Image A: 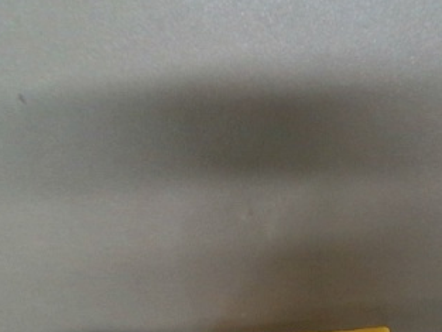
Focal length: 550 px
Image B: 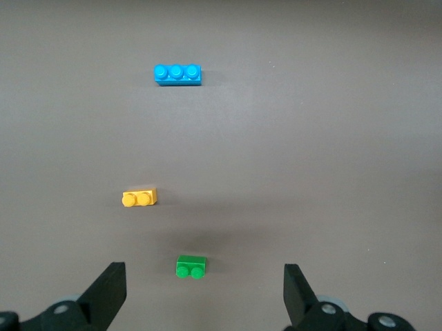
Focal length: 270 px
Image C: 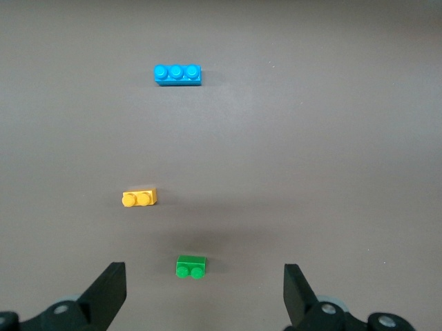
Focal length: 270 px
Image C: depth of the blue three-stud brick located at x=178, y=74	543 millimeters.
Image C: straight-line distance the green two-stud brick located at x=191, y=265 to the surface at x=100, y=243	220 millimeters.
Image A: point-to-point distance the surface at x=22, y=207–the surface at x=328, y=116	97 millimeters.
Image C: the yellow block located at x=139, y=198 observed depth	556 millimeters.
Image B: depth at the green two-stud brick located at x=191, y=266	588 millimeters.
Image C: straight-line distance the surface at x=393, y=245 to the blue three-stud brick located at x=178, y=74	635 millimeters.
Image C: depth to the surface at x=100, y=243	618 millimeters.
